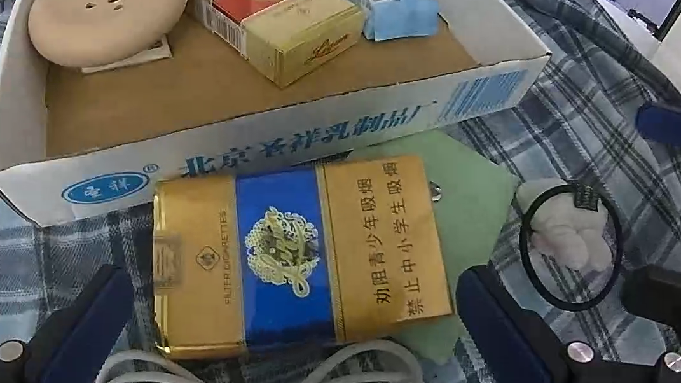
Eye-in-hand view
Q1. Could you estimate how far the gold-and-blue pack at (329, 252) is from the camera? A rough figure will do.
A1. 11 centimeters.

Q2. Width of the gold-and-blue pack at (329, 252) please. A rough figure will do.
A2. Somewhere near 5 centimeters.

